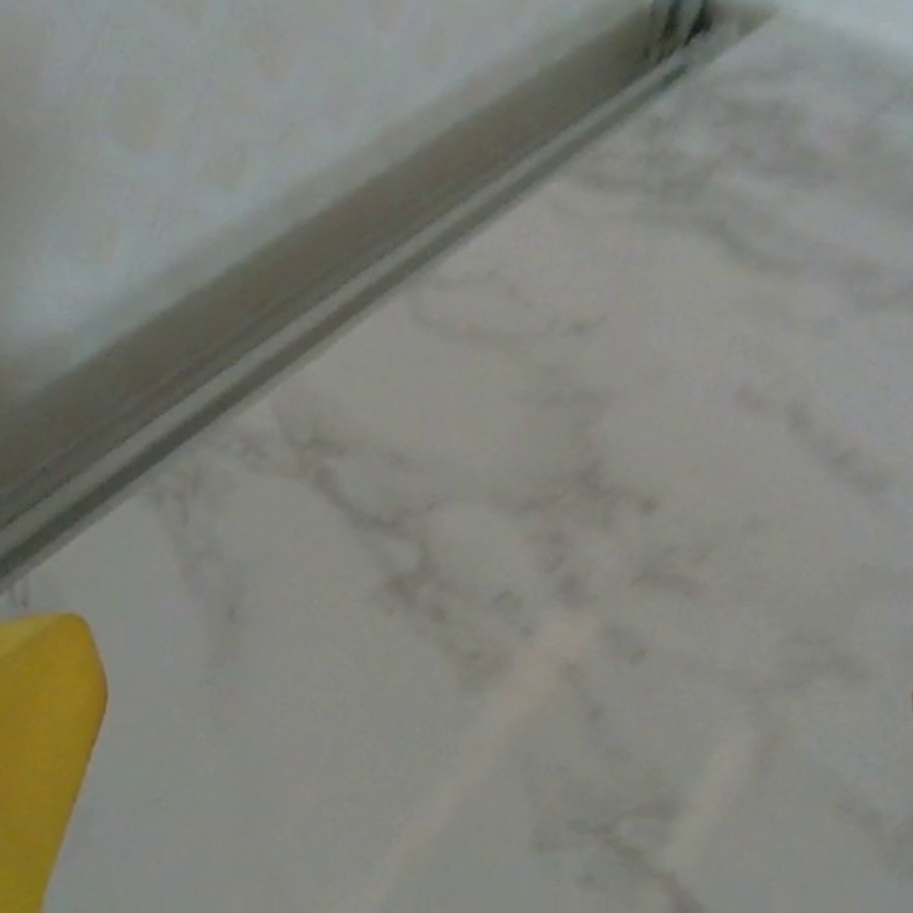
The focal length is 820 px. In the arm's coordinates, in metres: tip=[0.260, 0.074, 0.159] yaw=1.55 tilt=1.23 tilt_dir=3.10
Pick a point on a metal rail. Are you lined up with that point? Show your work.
Metal rail: pixel (320, 299)
Going straight down, the gripper lands at: (473, 900)
Error right in the image: about -0.080 m
Error up in the image: about 0.238 m
Image right, in the arm's axes = (cos(yaw), sin(yaw)) = (cos(1.55), sin(1.55)) = (0.021, 1.000)
Image up, in the arm's axes = (-sin(yaw), cos(yaw)) = (-1.000, 0.021)
Move = error right * image right + error up * image up = -0.080 * (0.021, 1.000) + 0.238 * (-1.000, 0.021) = (-0.240, -0.075) m
New position = tip + move = (0.260, 0.074) + (-0.240, -0.075) = (0.020, -0.001) m
Distance to move = sqrt((-0.240)^2 + (-0.075)^2) = 0.251 m
Lined up (within 0.02 m)? 0.251 >= 0.02, so no
